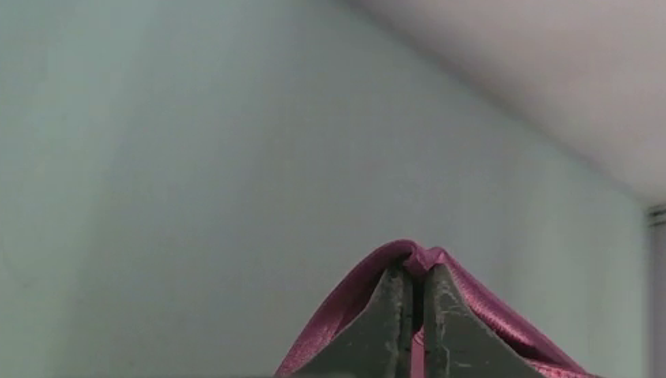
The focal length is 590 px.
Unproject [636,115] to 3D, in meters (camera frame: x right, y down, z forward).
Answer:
(0.412, -0.101, 0.743)

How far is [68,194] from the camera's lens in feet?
1.573

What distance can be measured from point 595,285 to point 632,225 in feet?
0.516

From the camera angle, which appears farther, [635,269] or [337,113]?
[635,269]

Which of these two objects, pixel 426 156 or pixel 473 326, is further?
pixel 426 156

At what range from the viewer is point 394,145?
0.657 m

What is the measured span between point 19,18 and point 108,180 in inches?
5.40

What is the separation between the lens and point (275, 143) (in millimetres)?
580

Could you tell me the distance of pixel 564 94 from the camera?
2.429 ft

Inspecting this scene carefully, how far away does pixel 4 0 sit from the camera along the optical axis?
0.489m

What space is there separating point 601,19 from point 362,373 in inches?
25.04

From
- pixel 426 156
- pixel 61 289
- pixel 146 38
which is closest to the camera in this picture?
pixel 61 289

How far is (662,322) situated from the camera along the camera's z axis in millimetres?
916

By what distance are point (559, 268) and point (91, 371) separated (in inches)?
22.57

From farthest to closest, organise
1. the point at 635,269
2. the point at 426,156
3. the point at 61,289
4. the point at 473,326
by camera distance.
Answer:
1. the point at 635,269
2. the point at 426,156
3. the point at 61,289
4. the point at 473,326

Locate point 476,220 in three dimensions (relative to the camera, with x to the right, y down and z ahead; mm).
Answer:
(176, 38, 700)

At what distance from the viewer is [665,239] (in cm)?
98.0

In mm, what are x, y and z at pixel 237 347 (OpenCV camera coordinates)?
(-79, 136, 518)

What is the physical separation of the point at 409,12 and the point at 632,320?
56.8 centimetres

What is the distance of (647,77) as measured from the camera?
0.670 m

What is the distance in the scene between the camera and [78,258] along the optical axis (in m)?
0.473

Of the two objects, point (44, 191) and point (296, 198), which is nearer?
point (44, 191)

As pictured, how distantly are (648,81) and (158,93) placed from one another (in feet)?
1.833
